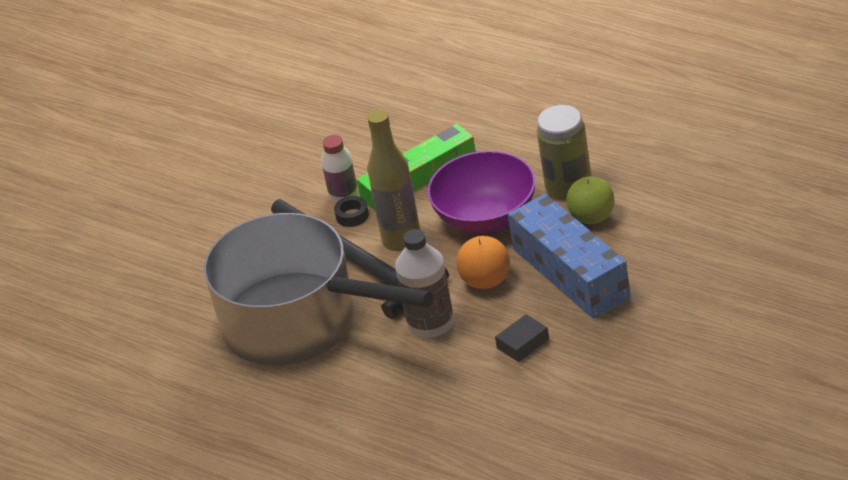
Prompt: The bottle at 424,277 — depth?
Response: Roughly 3.86 meters.

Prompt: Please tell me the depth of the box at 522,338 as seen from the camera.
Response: Roughly 3.87 meters.

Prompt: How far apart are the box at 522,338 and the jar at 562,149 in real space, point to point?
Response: Roughly 0.33 meters.

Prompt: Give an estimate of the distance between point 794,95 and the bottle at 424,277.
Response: Roughly 0.72 meters.

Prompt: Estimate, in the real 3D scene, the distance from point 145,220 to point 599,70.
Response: Roughly 0.74 meters.

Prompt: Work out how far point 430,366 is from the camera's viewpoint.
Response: Roughly 3.89 meters.

